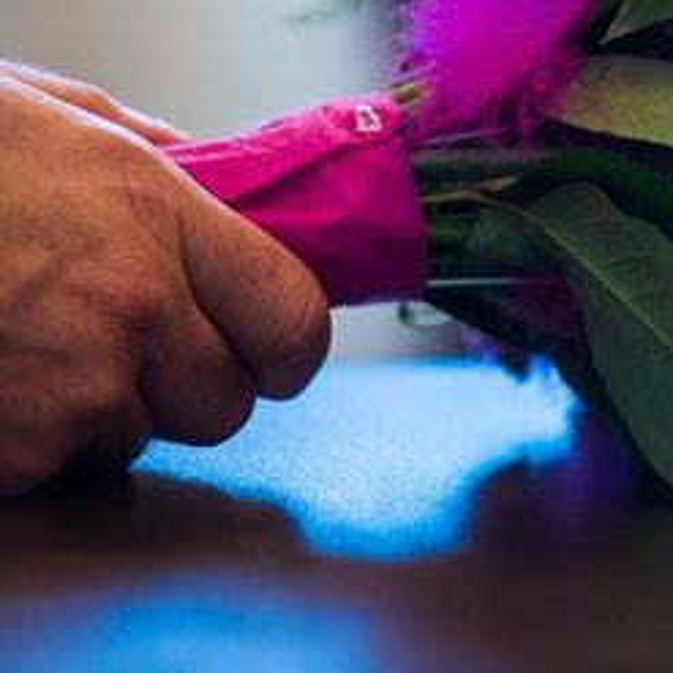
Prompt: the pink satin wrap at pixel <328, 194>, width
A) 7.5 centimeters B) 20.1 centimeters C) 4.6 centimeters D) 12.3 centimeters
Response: C

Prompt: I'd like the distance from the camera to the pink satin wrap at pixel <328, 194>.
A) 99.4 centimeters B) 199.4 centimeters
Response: A

